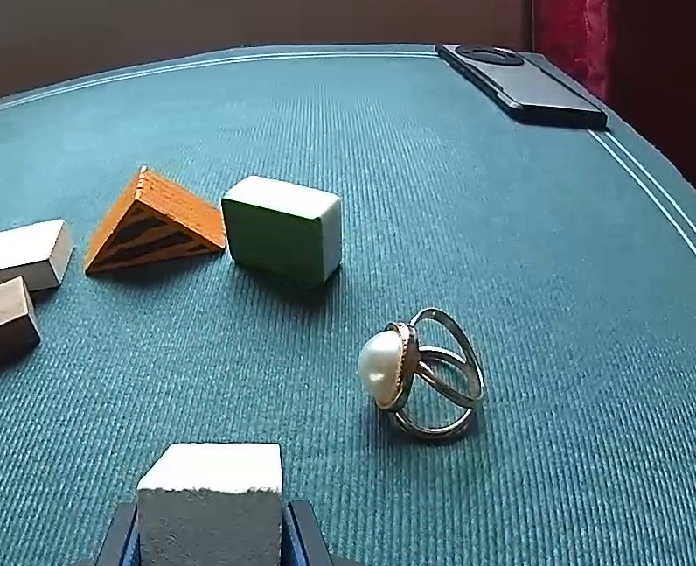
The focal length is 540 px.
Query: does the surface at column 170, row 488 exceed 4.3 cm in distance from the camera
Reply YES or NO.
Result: YES.
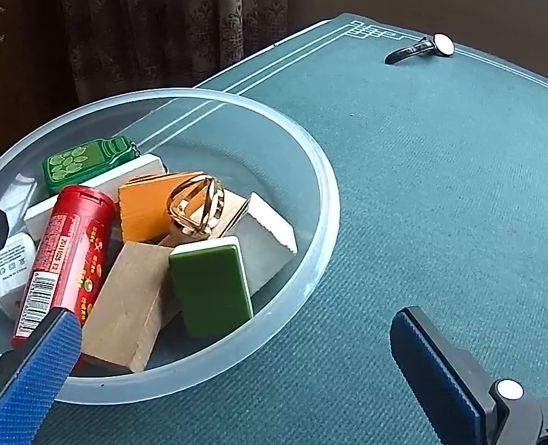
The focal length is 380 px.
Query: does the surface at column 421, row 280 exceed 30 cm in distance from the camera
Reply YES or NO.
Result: NO.
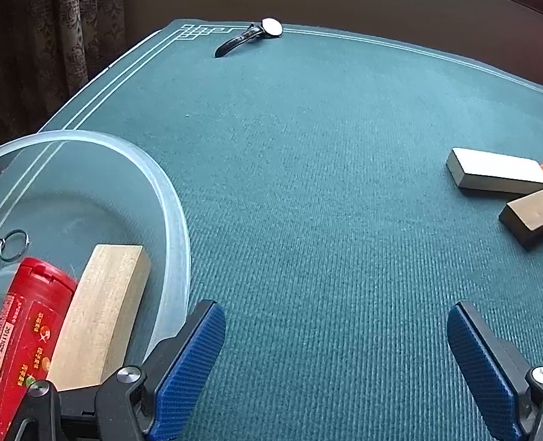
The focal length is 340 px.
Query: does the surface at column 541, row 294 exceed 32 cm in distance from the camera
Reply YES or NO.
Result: NO.
